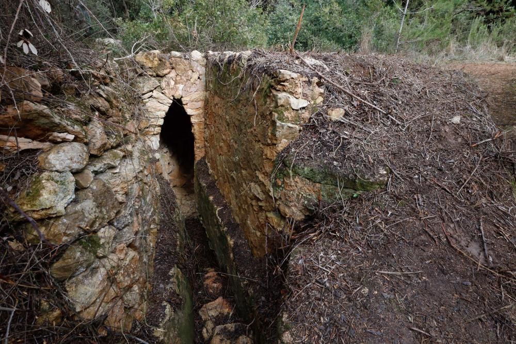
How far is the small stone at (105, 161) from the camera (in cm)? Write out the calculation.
Opposite edges: (88, 169), (122, 152)
True size ≈ 39.7 cm
Apparent size = √((122 - 88)² + (169 - 152)²) = 38 px
Focal length ≈ 240 px
Distance = focal length × true size / apparent size = 240 × 39.7 / 38 = 250.7 cm
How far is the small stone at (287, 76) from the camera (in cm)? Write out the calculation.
Opposite edges: (274, 75), (300, 75)
True size ≈ 26.1 cm
Apparent size = 300 - 274 = 26 px
Distance = focal length × true size / apparent size = 240 × 26.1 / 26 = 240.9 cm
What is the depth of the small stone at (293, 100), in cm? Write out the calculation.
Opposite edges: (273, 94), (309, 102)
True size ≈ 37.2 cm
Apparent size = √((309 - 273)² + (102 - 94)²) = 37 px
Distance = focal length × true size / apparent size = 240 × 37.2 / 37 = 241.3 cm
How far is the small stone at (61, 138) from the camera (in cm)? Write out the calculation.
Opposite edges: (48, 137), (74, 137)
True size ≈ 22.5 cm
Apparent size = 74 - 48 = 26 px
Distance = focal length × true size / apparent size = 240 × 22.5 / 26 = 207.7 cm
